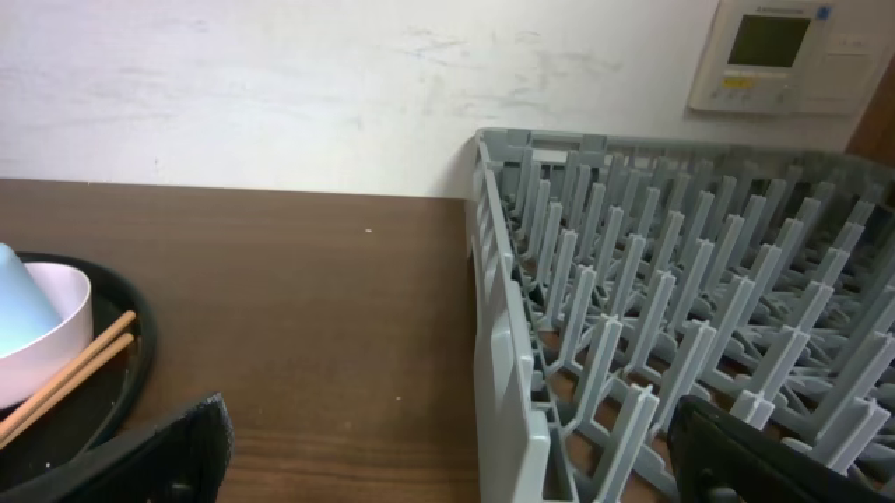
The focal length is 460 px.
Operator: What lateral offset do the fingertips have to make up to be aligned with the light-blue cup @ <30, 316>? Roughly is fine. Spell it out.
Robot: Left: eleven inches
Operator: How far away does the light-blue cup @ <30, 316> sit from the point where this was shot? Roughly is fine. Spell it out.
Robot: Eleven inches
